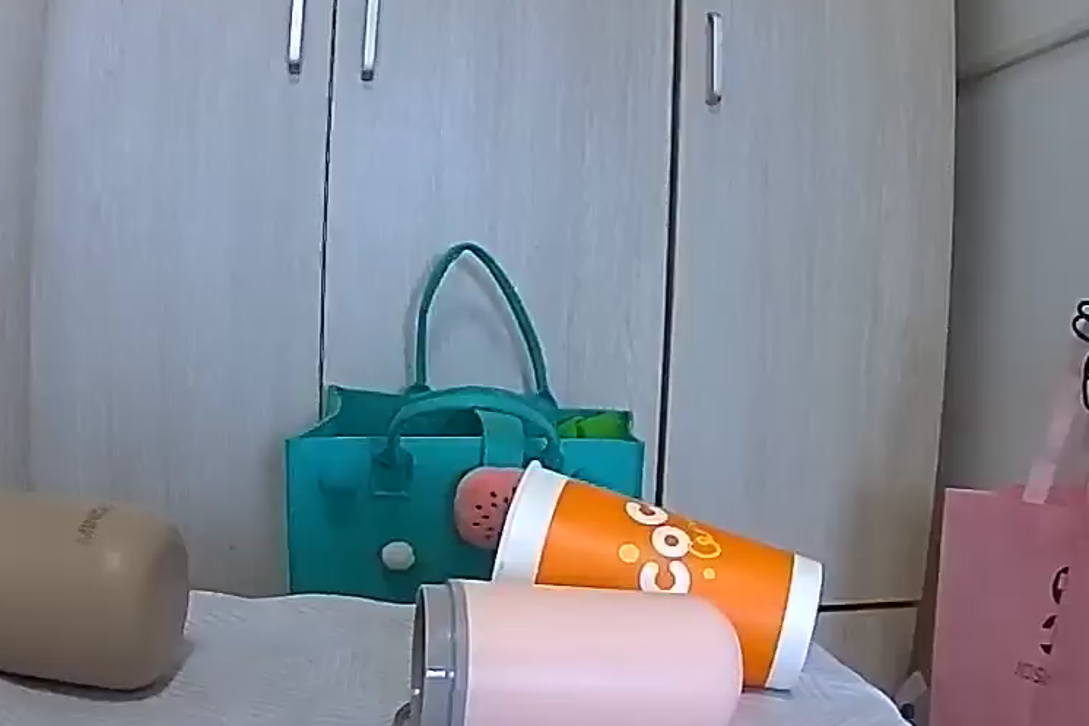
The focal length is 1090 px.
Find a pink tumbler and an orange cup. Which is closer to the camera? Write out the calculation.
Pink tumbler: pixel (526, 674), depth ≈ 36.0 cm
Orange cup: pixel (567, 529), depth ≈ 45.5 cm
Compare the depths: 36.0 < 45.5
Answer: pink tumbler
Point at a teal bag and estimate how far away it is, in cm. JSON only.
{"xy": [371, 476], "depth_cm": 88.3}
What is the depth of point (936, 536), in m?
1.227
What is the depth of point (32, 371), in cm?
100.0
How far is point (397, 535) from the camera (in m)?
0.900
